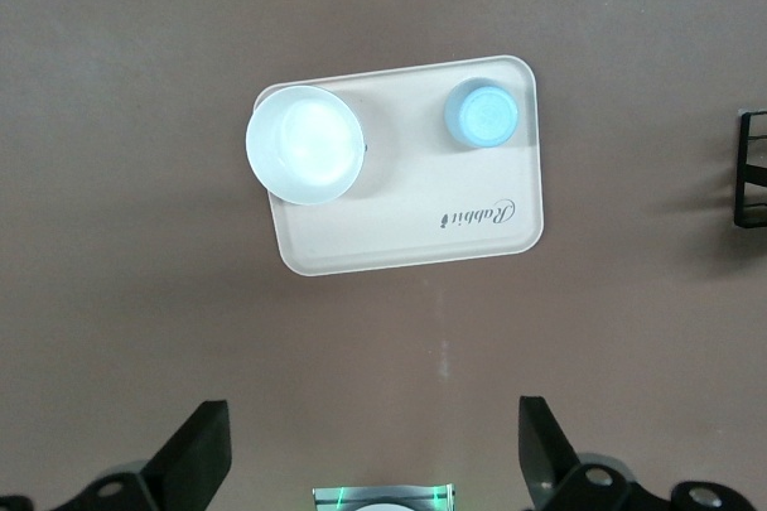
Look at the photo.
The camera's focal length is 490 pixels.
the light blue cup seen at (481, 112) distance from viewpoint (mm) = 447
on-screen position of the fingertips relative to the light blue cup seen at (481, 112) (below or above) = below
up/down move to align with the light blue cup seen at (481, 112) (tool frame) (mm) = 137 up
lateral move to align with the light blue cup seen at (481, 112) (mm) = 77 right
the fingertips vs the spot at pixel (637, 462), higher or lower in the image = higher
